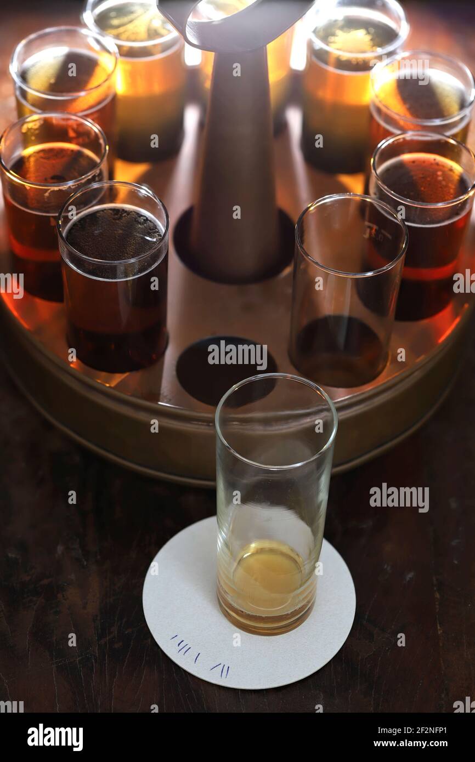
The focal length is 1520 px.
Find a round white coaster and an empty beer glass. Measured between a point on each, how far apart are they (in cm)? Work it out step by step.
Round white coaster: pixel (220, 638), depth ≈ 75.3 cm
Empty beer glass: pixel (271, 499), depth ≈ 73.6 cm
Offset in the image plane ≈ 7.5 cm
Depth offset = 75.3 - 73.6 = 1.7 cm
Total distance = sqrt(offset in the image plane^2 + depth offset^2) = sqrt(7.5^2 + 1.7^2) = 7.7 cm
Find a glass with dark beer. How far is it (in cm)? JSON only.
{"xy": [115, 276], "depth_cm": 77.2}
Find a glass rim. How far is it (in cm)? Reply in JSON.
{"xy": [273, 377], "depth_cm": 73.6}
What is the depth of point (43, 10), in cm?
108.9
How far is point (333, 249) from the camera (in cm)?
86.2
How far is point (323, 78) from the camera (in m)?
0.899
